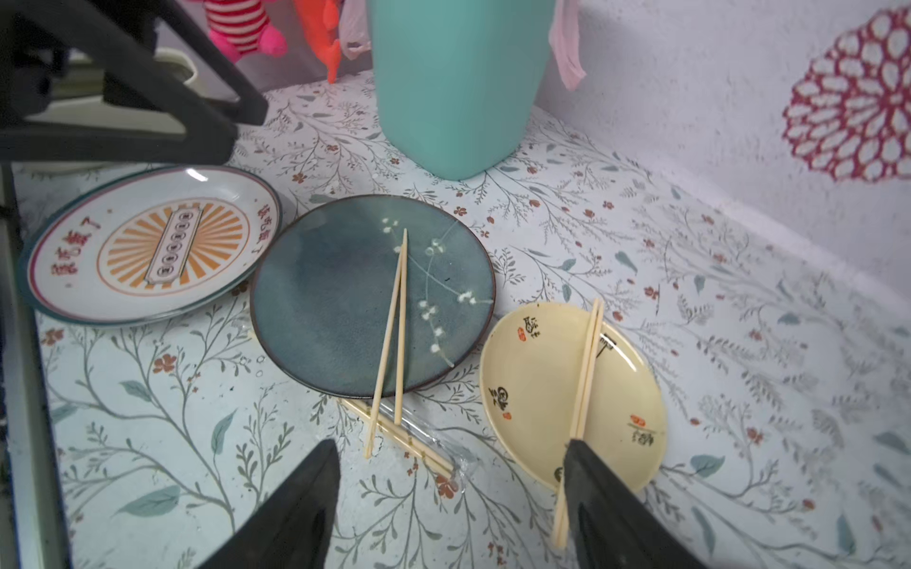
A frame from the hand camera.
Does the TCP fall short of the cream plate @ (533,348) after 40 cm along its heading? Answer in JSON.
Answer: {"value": false}
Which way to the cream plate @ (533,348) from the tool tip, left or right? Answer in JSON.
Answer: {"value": "right"}
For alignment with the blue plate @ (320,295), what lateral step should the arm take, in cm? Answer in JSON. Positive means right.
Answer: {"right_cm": -12.3}
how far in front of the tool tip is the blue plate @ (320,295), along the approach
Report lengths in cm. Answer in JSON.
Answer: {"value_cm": 19.2}
